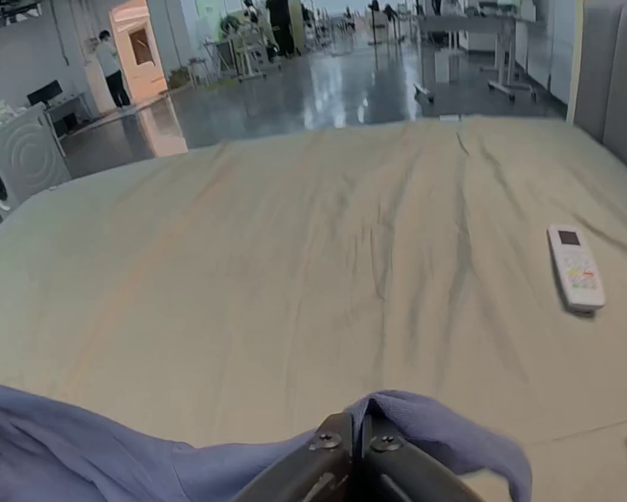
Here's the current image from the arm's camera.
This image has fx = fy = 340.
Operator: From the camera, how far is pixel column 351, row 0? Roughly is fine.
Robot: It's roughly 530cm from the lens.
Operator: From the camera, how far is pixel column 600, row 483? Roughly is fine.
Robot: It's roughly 16cm from the lens.
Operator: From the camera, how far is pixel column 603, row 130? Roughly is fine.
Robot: It's roughly 53cm from the lens.
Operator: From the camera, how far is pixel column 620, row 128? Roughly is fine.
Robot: It's roughly 47cm from the lens.
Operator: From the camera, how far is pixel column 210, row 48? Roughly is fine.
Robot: It's roughly 568cm from the lens.
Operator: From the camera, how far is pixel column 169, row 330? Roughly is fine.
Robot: It's roughly 39cm from the lens.
